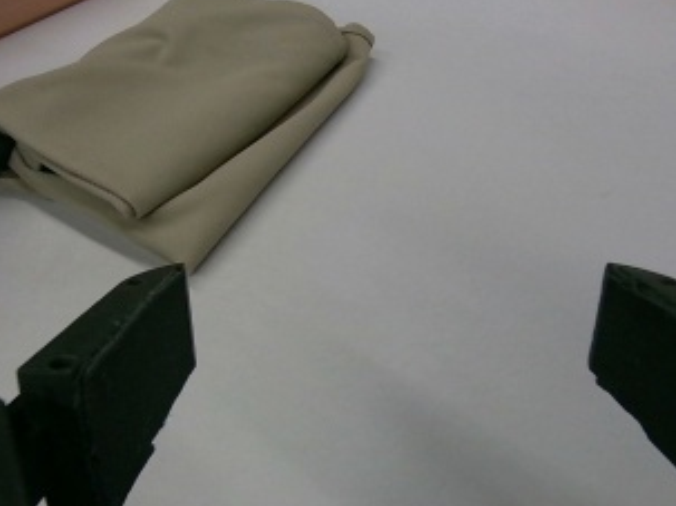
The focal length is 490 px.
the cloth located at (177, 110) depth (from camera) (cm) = 23.3
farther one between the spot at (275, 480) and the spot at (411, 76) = spot at (411, 76)
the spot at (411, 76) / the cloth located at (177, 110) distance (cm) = 13.2
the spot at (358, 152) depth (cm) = 23.9
